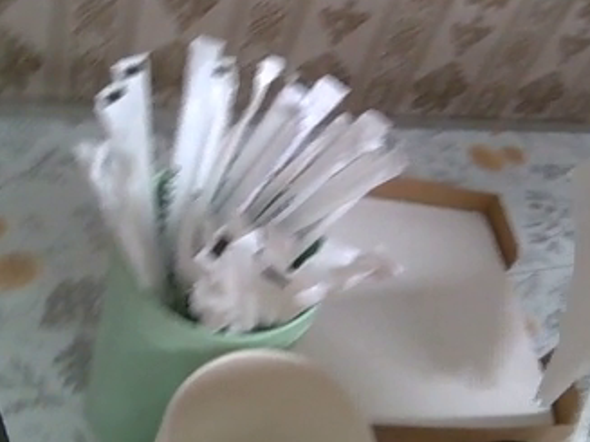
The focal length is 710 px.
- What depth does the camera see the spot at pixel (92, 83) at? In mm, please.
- 606 mm.
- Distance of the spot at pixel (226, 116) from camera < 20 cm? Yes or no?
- No.
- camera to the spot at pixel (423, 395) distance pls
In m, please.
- 0.454 m.
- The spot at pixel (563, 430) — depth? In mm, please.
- 466 mm.
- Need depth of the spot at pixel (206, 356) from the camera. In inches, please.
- 12.6 in.
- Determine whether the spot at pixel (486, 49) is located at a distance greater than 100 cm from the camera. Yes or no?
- No.
